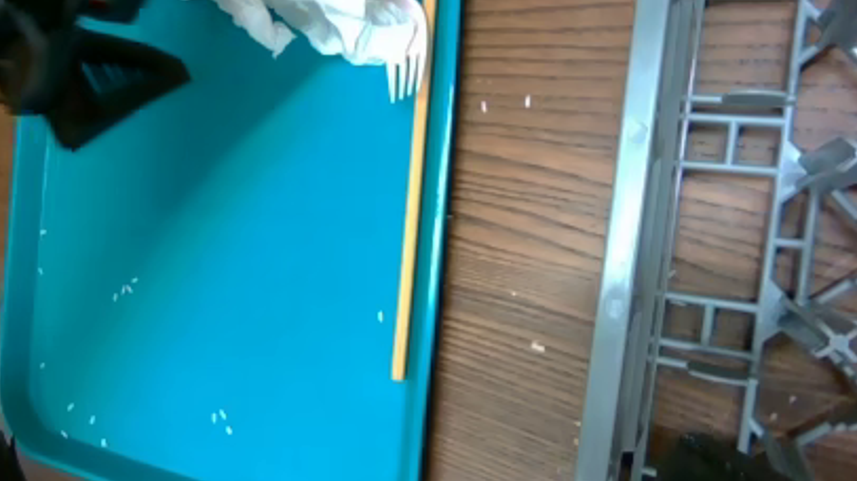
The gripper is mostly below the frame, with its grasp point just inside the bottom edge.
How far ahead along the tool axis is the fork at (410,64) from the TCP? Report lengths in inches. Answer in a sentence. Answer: Along where the gripper points, the separation between its tips and the fork at (410,64) is 10.3 in.
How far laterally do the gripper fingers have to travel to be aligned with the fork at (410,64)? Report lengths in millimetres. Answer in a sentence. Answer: The left/right displacement of the fork at (410,64) relative to the tool tip is 35 mm to the right.
